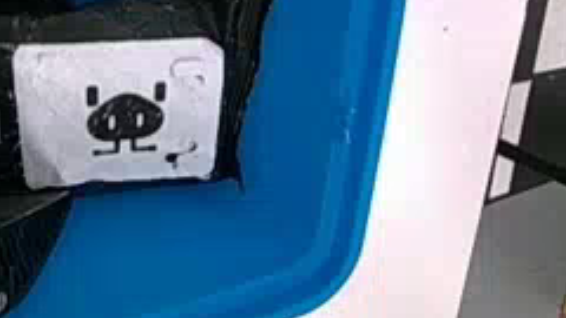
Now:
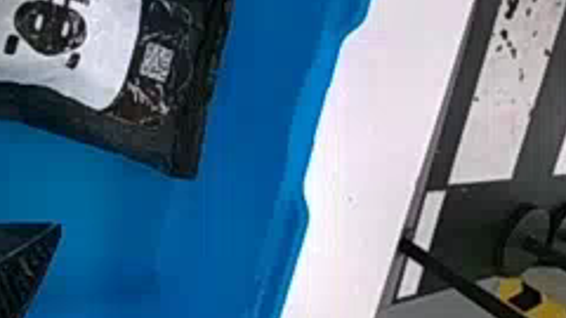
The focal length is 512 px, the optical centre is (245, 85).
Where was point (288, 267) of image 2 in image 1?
[386, 71]
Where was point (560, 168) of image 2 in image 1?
out of view
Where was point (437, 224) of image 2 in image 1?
[525, 118]
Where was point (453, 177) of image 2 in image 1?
[539, 65]
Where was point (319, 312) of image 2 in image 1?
[422, 175]
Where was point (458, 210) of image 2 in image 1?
[547, 100]
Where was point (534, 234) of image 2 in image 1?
out of view
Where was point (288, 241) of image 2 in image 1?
[381, 33]
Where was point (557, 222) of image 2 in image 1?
out of view
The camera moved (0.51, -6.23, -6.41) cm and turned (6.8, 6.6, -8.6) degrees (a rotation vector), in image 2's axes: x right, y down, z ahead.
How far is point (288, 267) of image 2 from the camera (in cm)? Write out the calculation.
In image 1: (386, 71)
Lens distortion: small
Without the rotation = (386, 71) rotated by (-6.8, -6.6, 8.6) degrees = (321, 148)
Parallax in y = 148 - 267 = -119 px
Pixels from centre = 148 - 85 = 63 px
Depth = (focal length * move down - pixels from centre * move ahead) / parallax = (512 * (-6.23) - 63 * (-6.41)) / (-119) = (-3189.76 - (-403.83)) / (-119) = -2785.93 / (-119) = 23.4 cm
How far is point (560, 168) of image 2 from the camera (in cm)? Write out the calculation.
In image 1: out of view, so can't triangulate
Depth: about 218.4 cm
